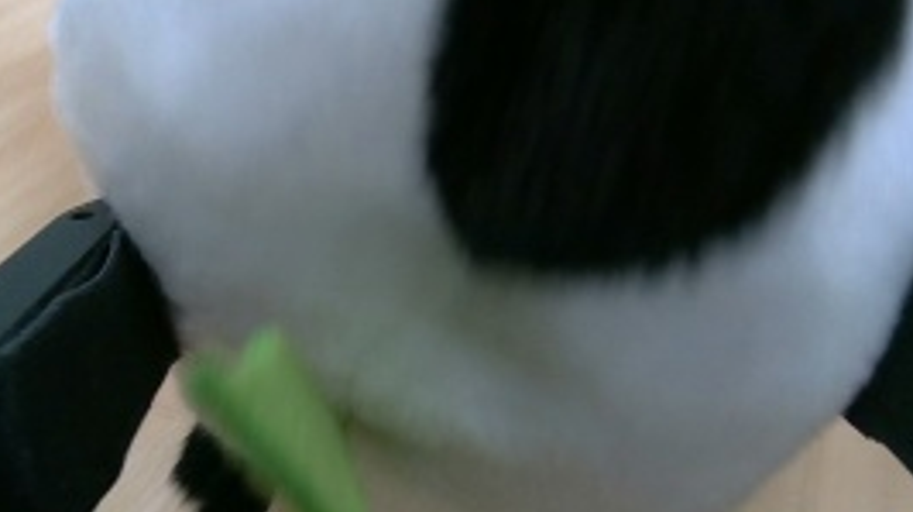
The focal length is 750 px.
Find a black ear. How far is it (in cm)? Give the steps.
Pixel: (674, 12)
Endpoints: (444, 36), (897, 36)
Span in pixels = 897 − 444 = 453 px
Physical span ≈ 4.3 cm
Depth = focal length × physical span ÷ span in pixels = 750 × 4.3 ÷ 453 = 7.1 cm
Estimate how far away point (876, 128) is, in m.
0.07
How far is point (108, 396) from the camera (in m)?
0.08
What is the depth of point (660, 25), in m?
0.07
